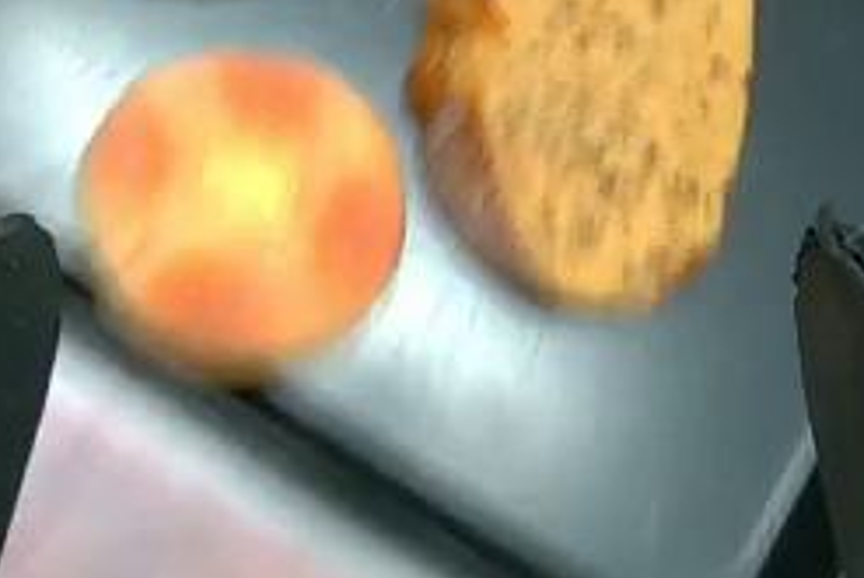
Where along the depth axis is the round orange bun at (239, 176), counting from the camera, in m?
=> 0.260 m
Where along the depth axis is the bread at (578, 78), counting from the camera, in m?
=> 0.290 m
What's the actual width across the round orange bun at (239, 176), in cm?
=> 6.1 cm
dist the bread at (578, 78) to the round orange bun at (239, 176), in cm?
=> 7.5 cm
